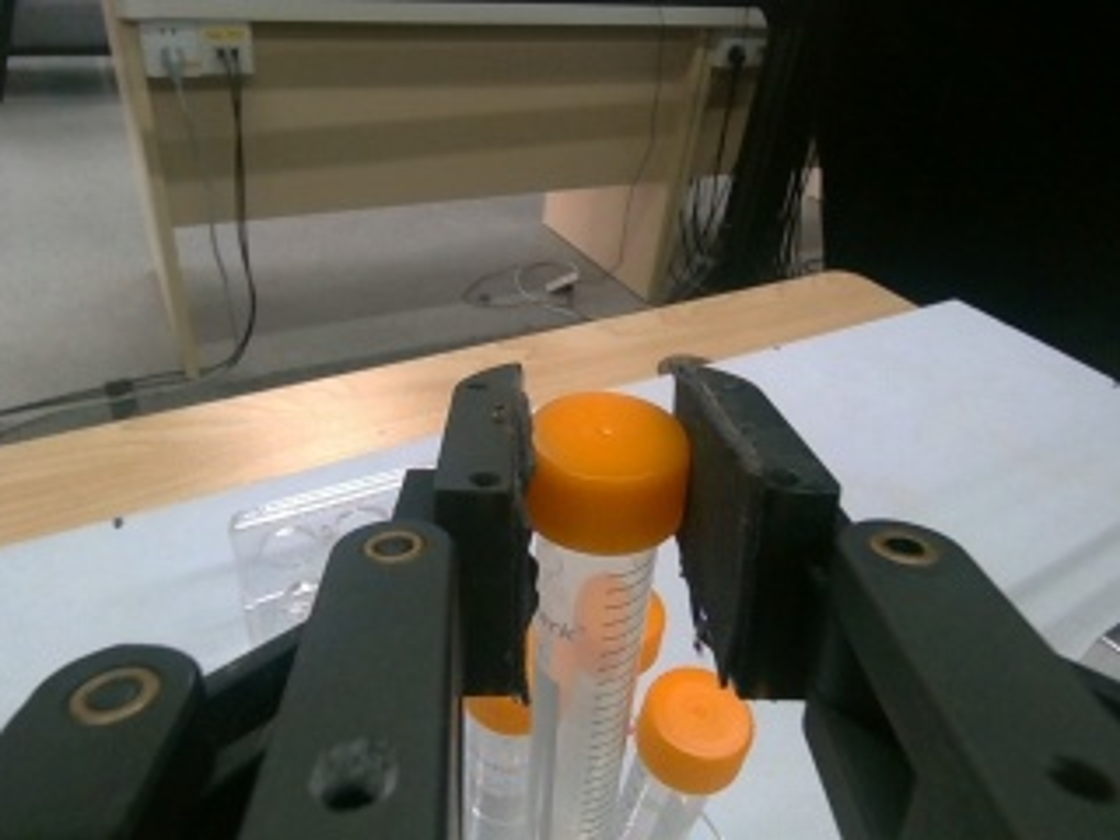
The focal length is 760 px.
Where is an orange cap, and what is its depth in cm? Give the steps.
Position in the image: (694, 729)
Endpoints: (694, 670), (694, 792)
Apparent size = 792 - 670 = 122 px
Actual size ~ 2.2 cm
Depth = focal length * actual size / apparent size = 760 * 2.2 / 122 = 13.7 cm
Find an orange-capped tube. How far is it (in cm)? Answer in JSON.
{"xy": [607, 495], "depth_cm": 9.5}
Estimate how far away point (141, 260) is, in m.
2.010
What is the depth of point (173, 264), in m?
1.466
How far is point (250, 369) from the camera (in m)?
1.604
